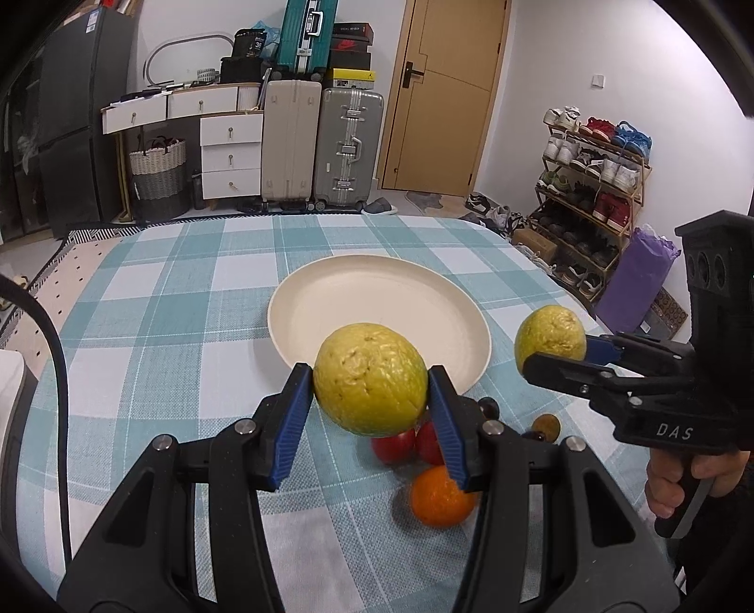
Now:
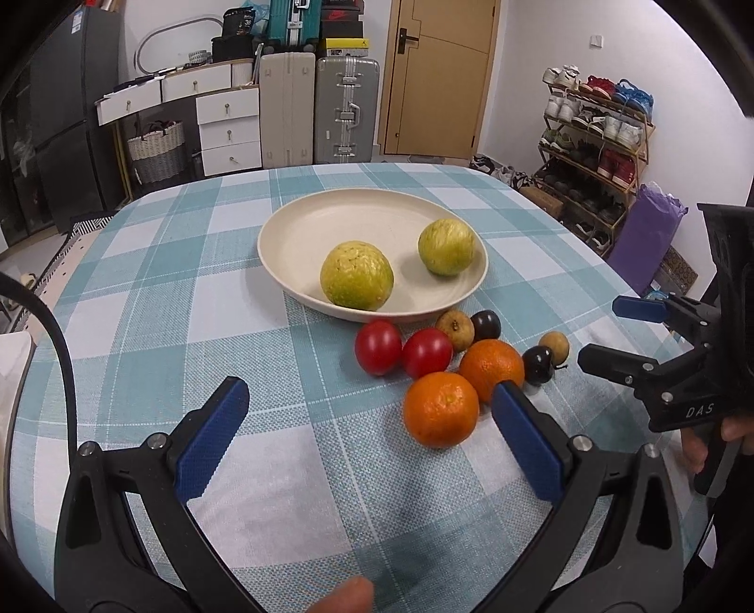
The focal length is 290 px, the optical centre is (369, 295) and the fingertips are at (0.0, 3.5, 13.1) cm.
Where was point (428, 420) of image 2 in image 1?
[434, 509]
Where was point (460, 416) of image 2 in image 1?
[462, 505]
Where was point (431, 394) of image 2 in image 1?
[437, 487]
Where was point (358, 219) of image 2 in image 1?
[366, 288]
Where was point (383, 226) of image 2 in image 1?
[390, 296]
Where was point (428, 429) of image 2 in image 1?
[433, 516]
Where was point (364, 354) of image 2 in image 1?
[376, 445]
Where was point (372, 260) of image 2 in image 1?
[383, 351]
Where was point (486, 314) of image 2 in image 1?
[487, 400]
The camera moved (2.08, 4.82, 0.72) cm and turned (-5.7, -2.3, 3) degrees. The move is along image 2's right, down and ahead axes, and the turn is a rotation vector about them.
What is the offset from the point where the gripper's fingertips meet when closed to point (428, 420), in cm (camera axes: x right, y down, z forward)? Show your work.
Same point in image 1: (434, 509)
Lens distortion: too large to triangulate
Depth by eye ≈ 14.2 cm
Right of the camera ≈ 3.2 cm
Down from the camera ≈ 6.6 cm
From the fingertips = (right, down, depth) − fingertips = (3.2, 6.6, 14.2) − (0.0, 3.5, 13.1) = (3.2, 3.1, 1.1) cm
Between the fingers? no
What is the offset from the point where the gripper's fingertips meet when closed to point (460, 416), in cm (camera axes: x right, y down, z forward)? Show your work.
Same point in image 1: (462, 505)
Lens distortion: too large to triangulate
Depth by eye ≈ 14.1 cm
Right of the camera ≈ 4.9 cm
Down from the camera ≈ 6.5 cm
From the fingertips = (right, down, depth) − fingertips = (4.9, 6.5, 14.1) − (0.0, 3.5, 13.1) = (4.9, 3.0, 1.0) cm
Between the fingers? no
